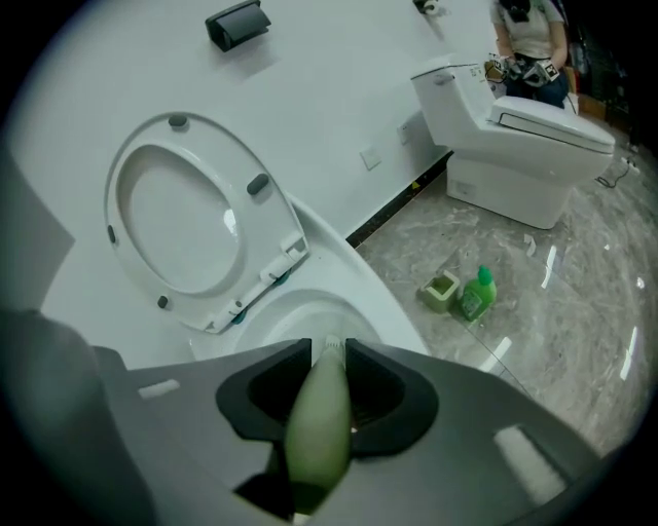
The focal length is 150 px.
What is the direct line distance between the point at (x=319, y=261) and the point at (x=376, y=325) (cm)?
15.1 cm
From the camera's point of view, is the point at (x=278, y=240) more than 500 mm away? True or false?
false
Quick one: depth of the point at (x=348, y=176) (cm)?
60.0 cm
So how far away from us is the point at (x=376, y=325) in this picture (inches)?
6.8 in
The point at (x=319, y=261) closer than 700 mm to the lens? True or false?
true
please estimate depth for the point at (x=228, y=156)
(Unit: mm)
181 mm
